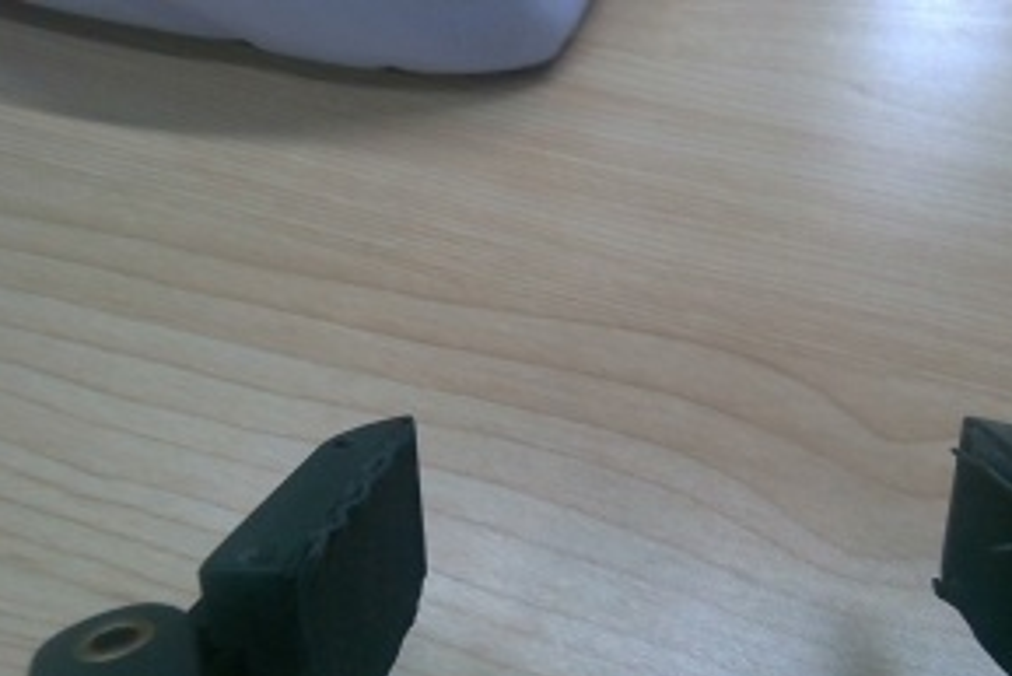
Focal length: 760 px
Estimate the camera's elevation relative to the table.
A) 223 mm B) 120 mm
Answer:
B) 120 mm
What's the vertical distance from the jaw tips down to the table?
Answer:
23 mm.
